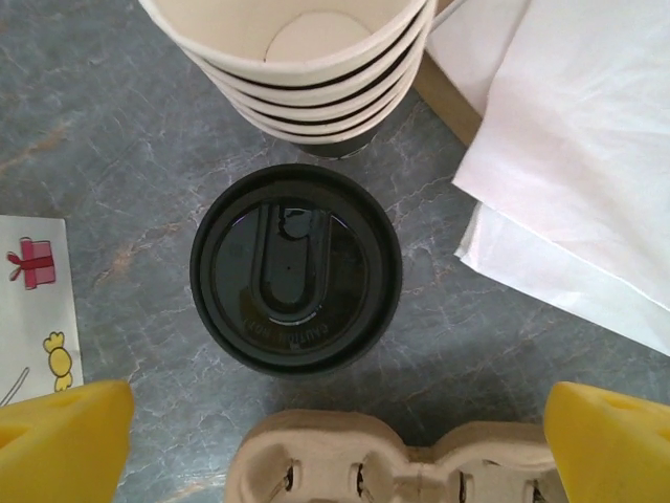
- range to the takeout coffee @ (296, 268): 6.1 inches
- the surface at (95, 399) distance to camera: 3.2 inches
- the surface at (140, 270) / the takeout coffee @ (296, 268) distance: 7.0 inches
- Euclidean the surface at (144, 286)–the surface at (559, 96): 11.6 inches
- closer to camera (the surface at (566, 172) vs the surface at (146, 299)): The surface at (566, 172)
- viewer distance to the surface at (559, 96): 9.5 inches
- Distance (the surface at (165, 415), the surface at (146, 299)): 3.3 inches
